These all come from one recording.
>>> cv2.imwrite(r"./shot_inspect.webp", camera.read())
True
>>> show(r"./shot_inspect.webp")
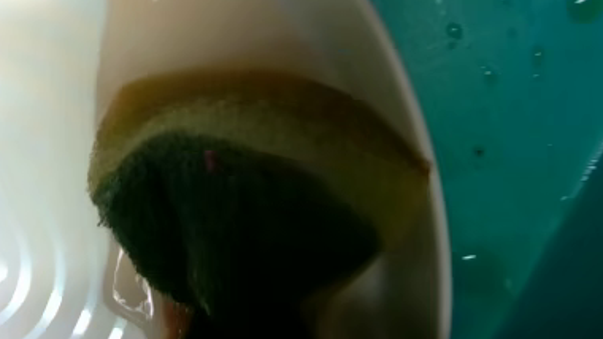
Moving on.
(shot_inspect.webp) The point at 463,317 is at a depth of eleven centimetres.
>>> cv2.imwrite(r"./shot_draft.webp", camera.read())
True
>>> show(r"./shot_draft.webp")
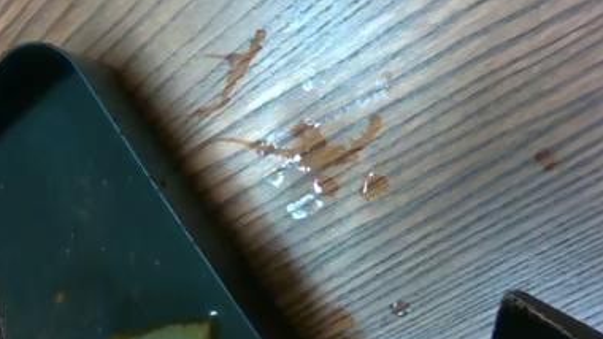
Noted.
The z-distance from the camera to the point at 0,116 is twenty-three centimetres.
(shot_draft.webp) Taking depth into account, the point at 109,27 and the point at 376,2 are twelve centimetres apart.
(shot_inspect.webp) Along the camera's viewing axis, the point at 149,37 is nine centimetres out.
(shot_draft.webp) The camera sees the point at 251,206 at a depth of twenty-three centimetres.
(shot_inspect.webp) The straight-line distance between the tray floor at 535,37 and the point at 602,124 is two centimetres.
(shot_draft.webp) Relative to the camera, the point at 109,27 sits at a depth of twenty-three centimetres.
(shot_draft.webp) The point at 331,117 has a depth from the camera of twenty-two centimetres.
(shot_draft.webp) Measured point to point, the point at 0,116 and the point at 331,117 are sixteen centimetres apart.
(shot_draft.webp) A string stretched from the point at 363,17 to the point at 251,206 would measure ten centimetres.
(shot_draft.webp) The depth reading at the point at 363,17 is twenty-one centimetres.
